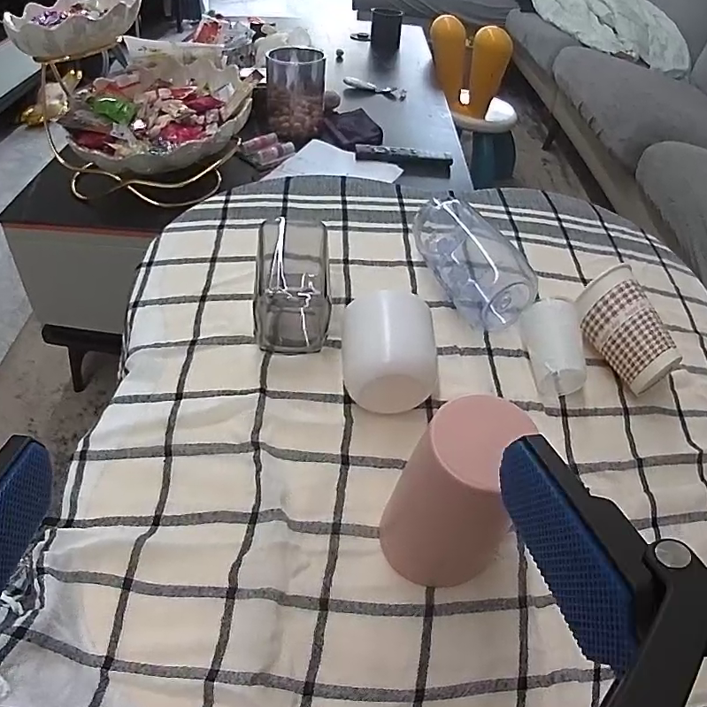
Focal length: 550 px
Suppose the frame gets spun around a half turn. Would the small translucent cup at (553, 346) then be to the right or left of the white cup at (388, 339)?
=> left
If you stood behind the lens, would the checked paper cup at (628, 323) be on your right compared to the pink cup at (451, 495)?
=> yes
To put the white cup at (388, 339) on the opposite side of the small translucent cup at (553, 346) in the camera's view, should it be moved right or left?
=> right
If a tool must reach the pink cup at (451, 495) from the side facing the checked paper cup at (628, 323), is that right or left, from the camera's view?
=> right
A robot reported the pink cup at (451, 495) as the less distant object compared with the small translucent cup at (553, 346). Was that report accurate?
=> yes
